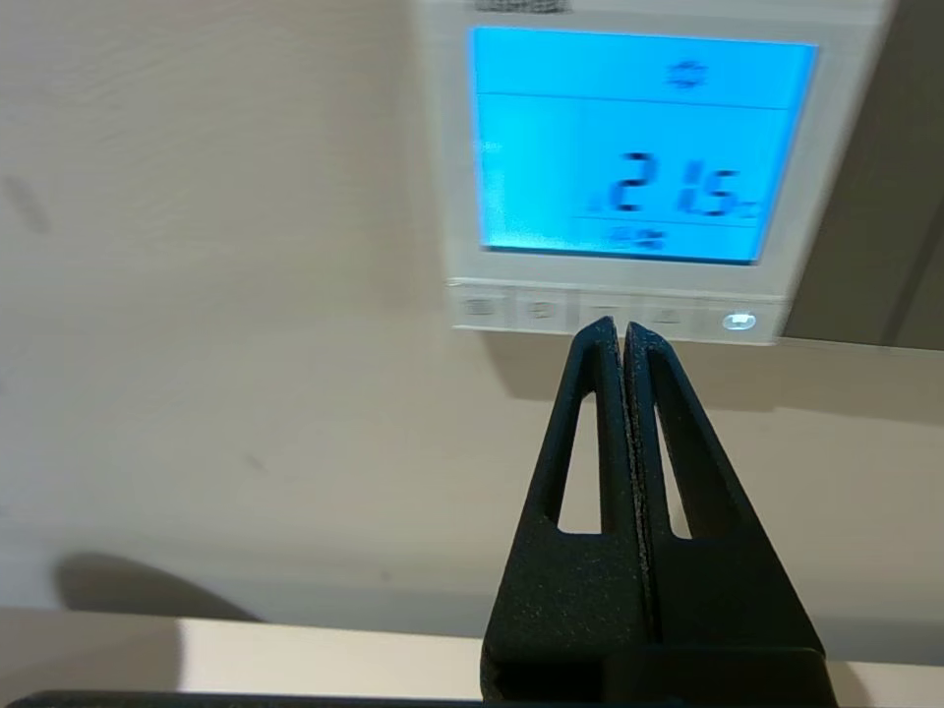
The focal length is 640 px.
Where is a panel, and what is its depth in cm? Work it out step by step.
Pixel: (627, 147)
Endpoints: (442, 172), (832, 172)
Apparent size = 832 - 442 = 390 px
Physical size ≈ 8.4 cm
Depth = focal length * physical size / apparent size = 640 * 8.4 / 390 = 13.8 cm
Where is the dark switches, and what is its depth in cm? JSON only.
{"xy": [669, 317], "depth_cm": 16.5}
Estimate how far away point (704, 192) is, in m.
0.142
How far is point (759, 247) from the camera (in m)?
0.150
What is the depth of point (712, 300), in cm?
16.1
